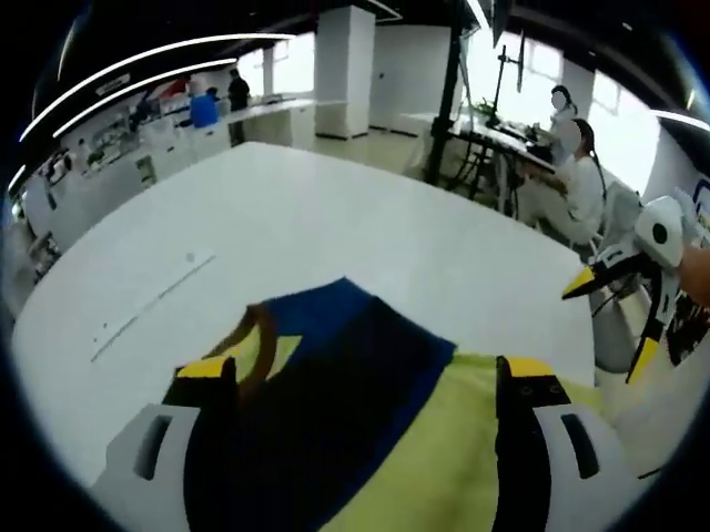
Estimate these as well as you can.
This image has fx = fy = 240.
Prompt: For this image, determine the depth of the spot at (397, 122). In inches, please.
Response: 153.0 in

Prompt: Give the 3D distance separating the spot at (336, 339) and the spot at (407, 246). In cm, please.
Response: 18.4 cm

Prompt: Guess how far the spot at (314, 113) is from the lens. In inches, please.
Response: 99.6 in

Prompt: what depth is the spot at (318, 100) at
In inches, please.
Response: 130.6 in

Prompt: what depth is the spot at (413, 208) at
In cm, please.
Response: 43.1 cm

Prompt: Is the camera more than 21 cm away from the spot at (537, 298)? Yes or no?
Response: yes

